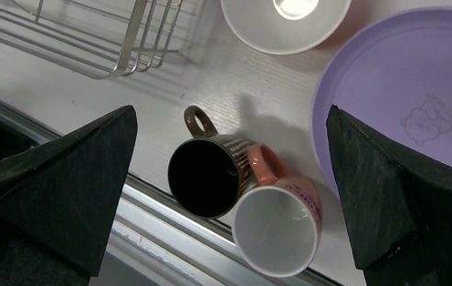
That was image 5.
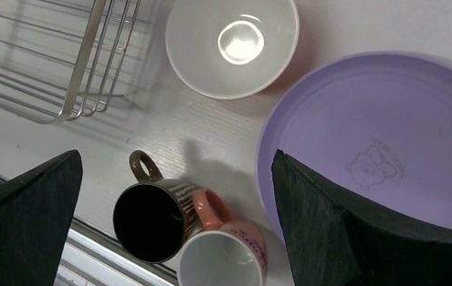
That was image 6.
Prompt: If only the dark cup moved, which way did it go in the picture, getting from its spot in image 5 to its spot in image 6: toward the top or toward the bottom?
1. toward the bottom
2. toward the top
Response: 1

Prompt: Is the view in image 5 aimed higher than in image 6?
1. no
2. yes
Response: 1

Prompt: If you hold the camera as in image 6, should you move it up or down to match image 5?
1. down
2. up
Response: 1

